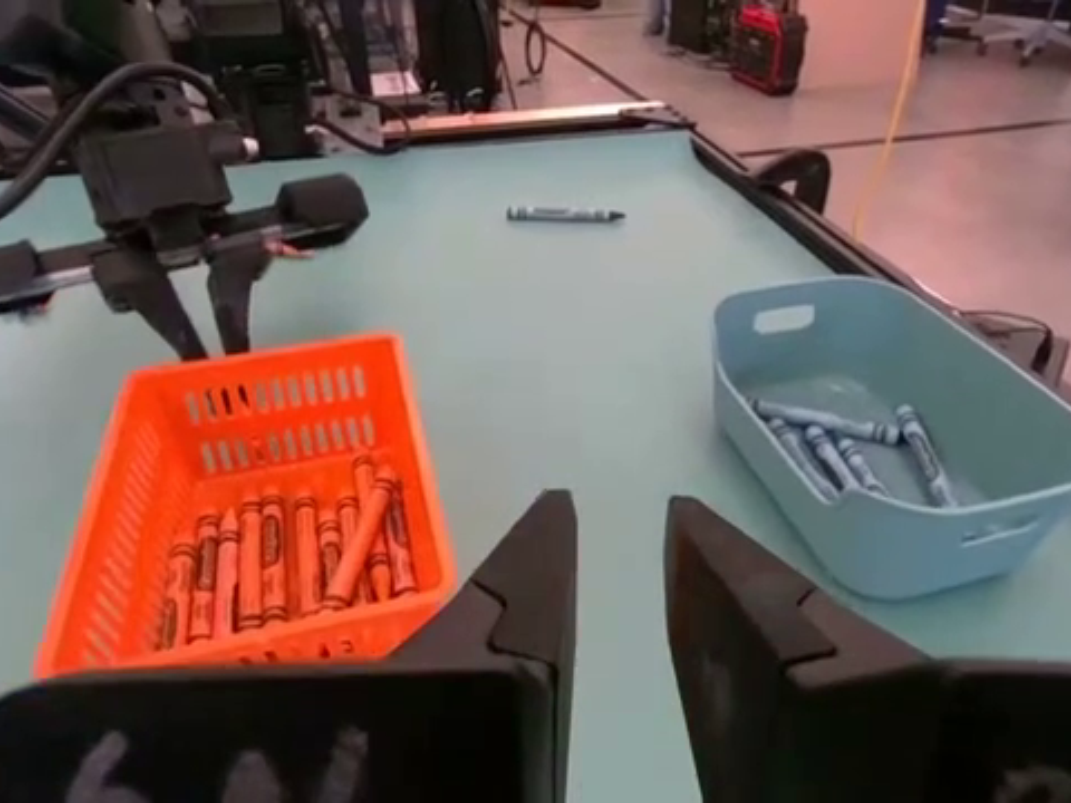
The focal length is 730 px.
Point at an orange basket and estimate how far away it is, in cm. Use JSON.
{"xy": [230, 424], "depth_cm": 31.3}
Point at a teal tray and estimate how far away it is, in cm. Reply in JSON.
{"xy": [831, 344], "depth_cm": 36.7}
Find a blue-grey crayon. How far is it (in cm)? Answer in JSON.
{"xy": [911, 424], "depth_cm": 33.4}
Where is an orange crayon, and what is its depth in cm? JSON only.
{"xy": [275, 572], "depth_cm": 27.0}
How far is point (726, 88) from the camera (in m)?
3.778
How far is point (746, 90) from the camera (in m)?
3.777
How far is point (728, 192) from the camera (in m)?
0.590
